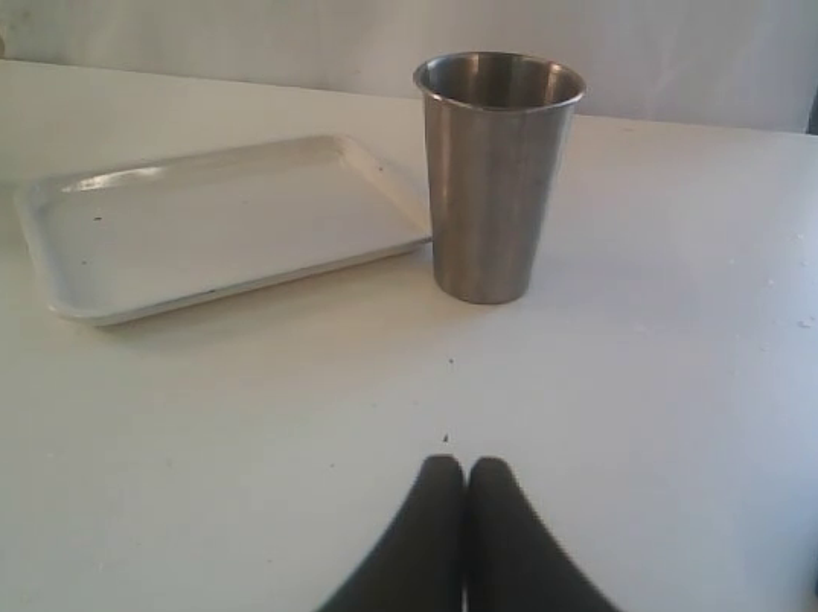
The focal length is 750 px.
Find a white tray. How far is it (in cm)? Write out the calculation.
Position in the image: (145, 239)
Opposite edges: (34, 262), (393, 174)
Span in the image = sqrt((393 - 34)**2 + (262 - 174)**2) = 370 px
True span ~ 24.9 cm
Distance = focal length * true span / span in the image = 750 * 24.9 / 370 = 50.5 cm
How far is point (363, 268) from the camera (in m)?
0.48
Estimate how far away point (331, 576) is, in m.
0.30
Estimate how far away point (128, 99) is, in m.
0.71
